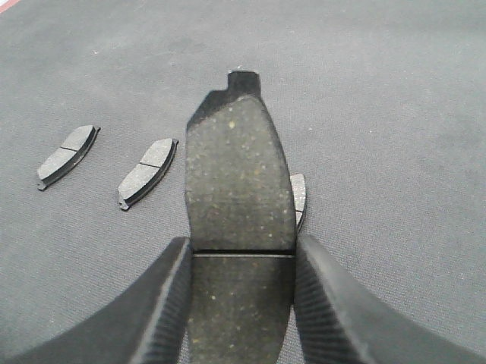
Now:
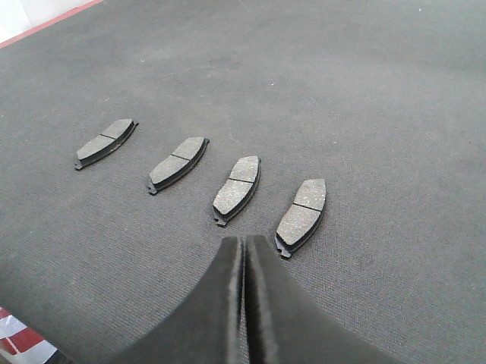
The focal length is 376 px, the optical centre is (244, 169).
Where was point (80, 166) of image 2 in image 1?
[43, 186]
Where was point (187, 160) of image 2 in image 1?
[156, 167]
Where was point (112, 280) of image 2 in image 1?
[93, 313]
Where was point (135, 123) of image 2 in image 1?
[96, 128]
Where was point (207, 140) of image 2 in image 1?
[176, 141]
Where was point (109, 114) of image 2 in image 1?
[67, 120]
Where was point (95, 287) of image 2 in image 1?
[76, 324]
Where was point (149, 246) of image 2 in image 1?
[128, 271]
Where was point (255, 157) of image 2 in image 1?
hidden
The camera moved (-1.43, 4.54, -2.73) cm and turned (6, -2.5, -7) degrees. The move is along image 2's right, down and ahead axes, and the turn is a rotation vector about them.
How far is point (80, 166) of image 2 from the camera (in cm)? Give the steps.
Match in image 1: (43, 186)
Lens distortion: small
Without the rotation = (43, 186) rotated by (-6, 2.5, 7) degrees = (59, 201)
Disparity in y = 201 - 166 = 35 px
Pixels from centre = 201 - 169 = 32 px
Depth = (focal length * move down - pixels from centre * move ahead) / disparity = (376 * 4.54 - 32 * (-2.73)) / 35 = (1707.04 - (-87.36)) / 35 = 1794.4 / 35 = 51.3 cm
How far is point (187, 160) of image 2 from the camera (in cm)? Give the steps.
Match in image 1: (156, 167)
Lens distortion: small
Without the rotation = (156, 167) rotated by (-6, 2.5, 7) degrees = (171, 197)
Disparity in y = 197 - 160 = 37 px
Pixels from centre = 197 - 169 = 28 px
Depth = (focal length * move down - pixels from centre * move ahead) / disparity = (376 * 4.54 - 28 * (-2.73)) / 37 = (1707.04 - (-76.44)) / 37 = 1783.48 / 37 = 48.2 cm
